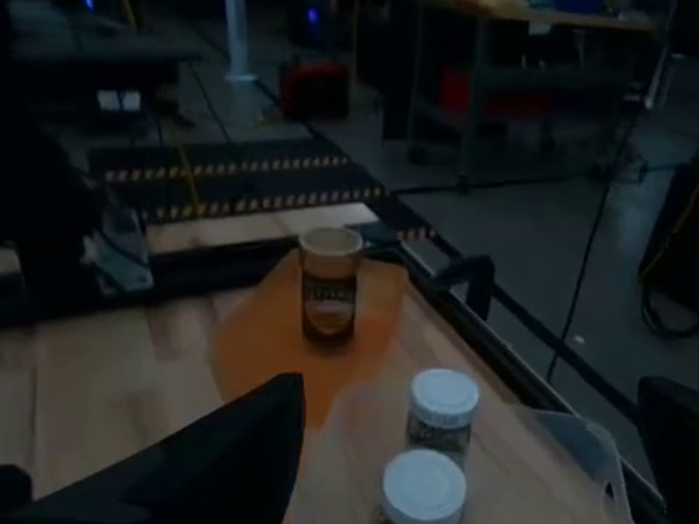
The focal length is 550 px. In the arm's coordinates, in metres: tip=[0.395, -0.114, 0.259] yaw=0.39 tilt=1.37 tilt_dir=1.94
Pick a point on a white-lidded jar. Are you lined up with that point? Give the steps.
White-lidded jar: pixel (426, 484)
Going straight down, the gripper lands: below the picture
Offset right in the picture ≈ 0.003 m
Offset up in the picture ≈ 0.110 m
Picture right, in the arm's axes = (cos(yaw), sin(yaw)) = (cos(0.39), sin(0.39)) = (0.925, 0.380)
Picture up, in the arm's axes = (-sin(yaw), cos(yaw)) = (-0.380, 0.925)
Move = offset right · picture right + offset up · picture up = 0.003 · (0.925, 0.380) + 0.110 · (-0.380, 0.925) = (-0.039, 0.103) m
Target = tip + move = (0.395, -0.114) + (-0.039, 0.103) = (0.356, -0.011) m
Length of the move = √((-0.039)² + 0.103²) = 0.110 m
Lined up (within 0.02 m)? 0.110 ≥ 0.02, so no
